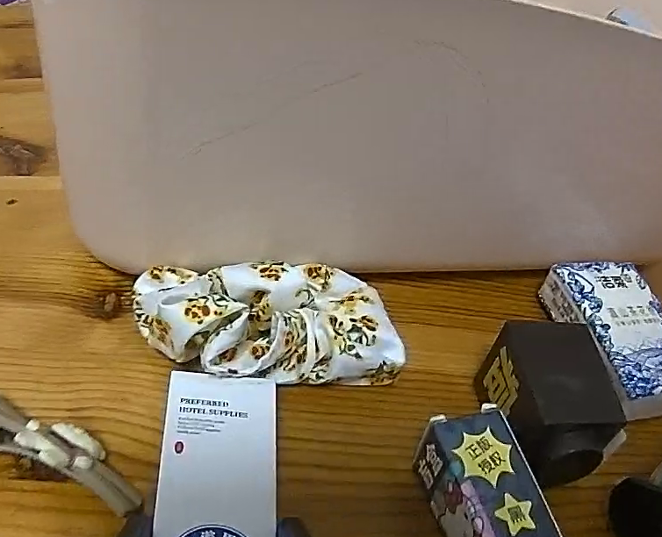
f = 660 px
Does point (482, 379) appear deeper in the image than point (219, 384)? Return a boolean.
=> true
Does point (586, 108) appear deeper in the image than point (185, 511)? Return a boolean.
=> true
Does point (327, 468) appear deeper in the image than point (130, 270)? Return a boolean.
=> false
Guess how far point (109, 353) is from the lens. Round it.
=> Approximately 20 cm.
